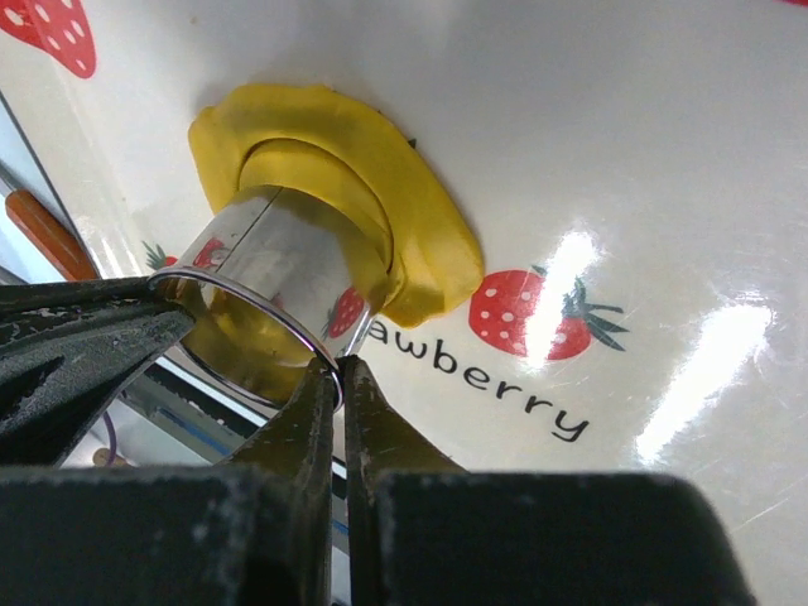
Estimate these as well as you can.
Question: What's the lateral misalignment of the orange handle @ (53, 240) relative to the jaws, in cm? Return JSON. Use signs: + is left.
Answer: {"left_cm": 16.4}

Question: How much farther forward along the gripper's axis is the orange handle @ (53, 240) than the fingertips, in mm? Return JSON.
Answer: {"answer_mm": 142}

